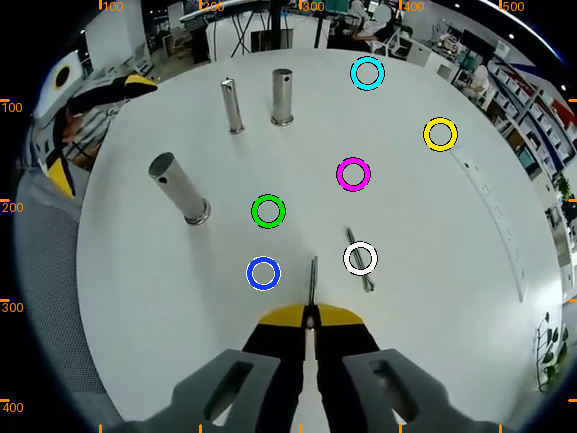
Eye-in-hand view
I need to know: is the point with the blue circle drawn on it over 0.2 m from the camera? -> No
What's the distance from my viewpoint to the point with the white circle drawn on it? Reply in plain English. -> It's 0.146 m away.
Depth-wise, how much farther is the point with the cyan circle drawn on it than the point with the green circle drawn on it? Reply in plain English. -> 0.160 m.
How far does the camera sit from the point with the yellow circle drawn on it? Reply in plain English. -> Close to 0.244 m.
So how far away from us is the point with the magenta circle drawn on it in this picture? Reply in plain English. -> Somewhere near 0.182 m.
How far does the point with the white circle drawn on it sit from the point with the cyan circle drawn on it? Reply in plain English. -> Close to 0.417 m.
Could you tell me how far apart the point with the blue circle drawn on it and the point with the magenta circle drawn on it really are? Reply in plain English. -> About 0.126 m apart.
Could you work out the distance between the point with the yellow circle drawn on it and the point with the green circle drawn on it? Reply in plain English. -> They're about 0.322 m apart.
